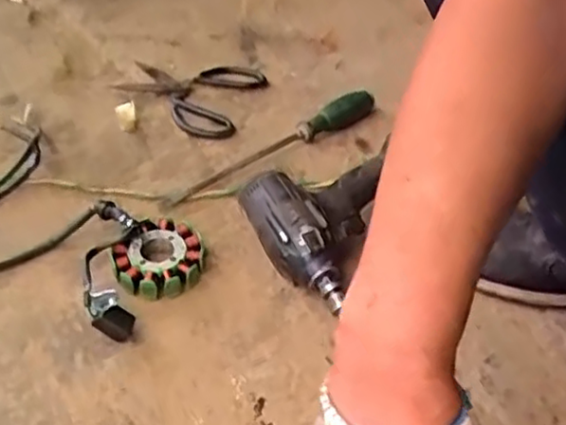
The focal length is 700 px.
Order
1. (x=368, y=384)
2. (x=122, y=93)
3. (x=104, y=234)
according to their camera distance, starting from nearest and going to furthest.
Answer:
1. (x=368, y=384)
2. (x=104, y=234)
3. (x=122, y=93)

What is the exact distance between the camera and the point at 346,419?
1.205 ft

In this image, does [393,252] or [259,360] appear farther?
[259,360]

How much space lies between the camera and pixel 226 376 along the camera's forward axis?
59.9 cm

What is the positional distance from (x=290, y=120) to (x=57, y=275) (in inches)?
15.49

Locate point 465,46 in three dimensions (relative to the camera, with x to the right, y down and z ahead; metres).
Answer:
(0.096, -0.087, 0.371)

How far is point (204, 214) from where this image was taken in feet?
2.413

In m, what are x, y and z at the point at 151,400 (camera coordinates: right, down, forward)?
(-0.107, 0.153, 0.567)

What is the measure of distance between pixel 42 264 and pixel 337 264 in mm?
281

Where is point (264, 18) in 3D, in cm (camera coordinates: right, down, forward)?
(-2.7, -29.0, 104.9)

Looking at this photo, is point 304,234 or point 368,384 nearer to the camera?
point 368,384

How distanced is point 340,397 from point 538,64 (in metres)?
0.208

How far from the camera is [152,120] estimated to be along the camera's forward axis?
3.009ft

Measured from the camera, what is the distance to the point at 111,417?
0.553 m

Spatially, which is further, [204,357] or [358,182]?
[358,182]

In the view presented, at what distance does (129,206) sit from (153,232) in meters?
0.084

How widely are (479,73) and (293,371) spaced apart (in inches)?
12.85

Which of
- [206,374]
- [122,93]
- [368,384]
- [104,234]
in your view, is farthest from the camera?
[122,93]

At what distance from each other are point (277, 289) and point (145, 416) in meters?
0.174

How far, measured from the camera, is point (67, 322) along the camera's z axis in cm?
62.0

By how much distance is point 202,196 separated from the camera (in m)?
0.750

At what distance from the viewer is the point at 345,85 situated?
3.301ft

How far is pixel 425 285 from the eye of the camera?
0.359 m
